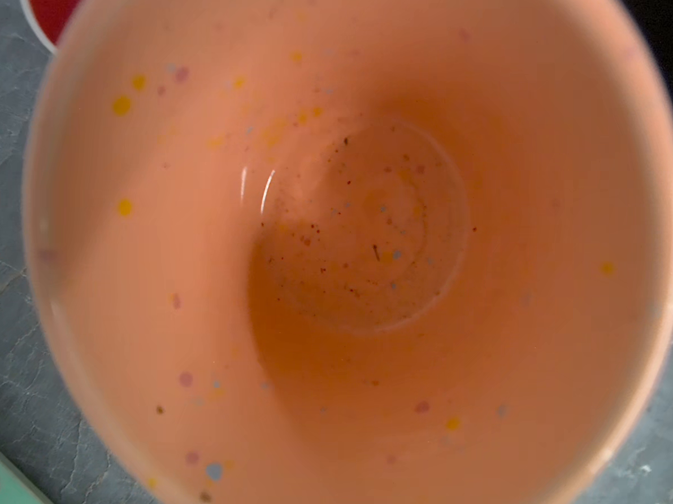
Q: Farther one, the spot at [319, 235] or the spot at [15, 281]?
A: spot at [15, 281]
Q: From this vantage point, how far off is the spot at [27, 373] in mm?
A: 216
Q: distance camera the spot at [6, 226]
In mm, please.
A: 223
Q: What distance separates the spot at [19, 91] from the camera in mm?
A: 230
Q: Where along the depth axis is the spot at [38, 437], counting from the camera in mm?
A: 213
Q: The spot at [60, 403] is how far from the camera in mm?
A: 214
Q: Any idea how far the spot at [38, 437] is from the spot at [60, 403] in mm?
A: 22
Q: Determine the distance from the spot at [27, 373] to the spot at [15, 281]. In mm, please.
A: 51
